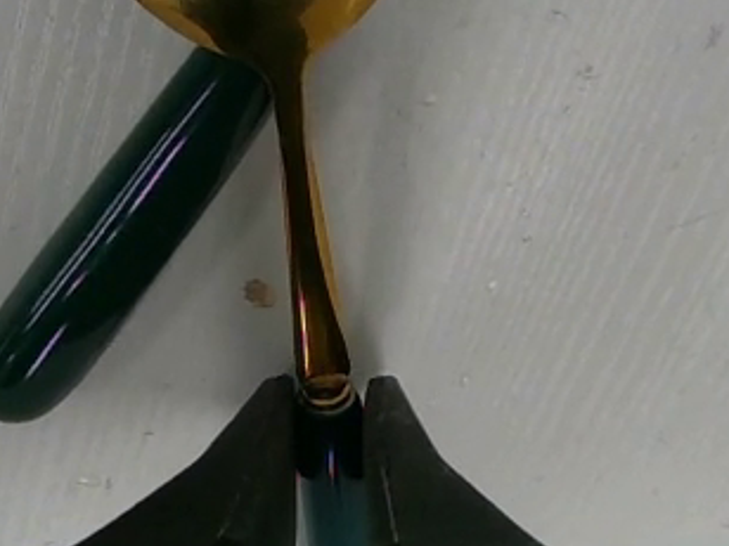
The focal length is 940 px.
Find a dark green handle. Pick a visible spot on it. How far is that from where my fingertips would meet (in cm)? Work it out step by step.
Where the fingertips would meet: pixel (333, 401), depth ≈ 14.9 cm
Dark green handle: pixel (69, 303), depth ≈ 12.7 cm
Ahead = object depth - fingertip depth = 12.7 - 14.9 = -2.2 cm
Right of the fingertips ≈ -3.5 cm
Down from the fingertips ≈ -1.6 cm
Total distance = √(ahead² + right² + down²) = √((-2.2)² + (-3.5)² + (-1.6)²) = 4.4 cm
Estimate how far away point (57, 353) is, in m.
0.130
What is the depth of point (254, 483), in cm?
10.0
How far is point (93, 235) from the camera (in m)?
0.124
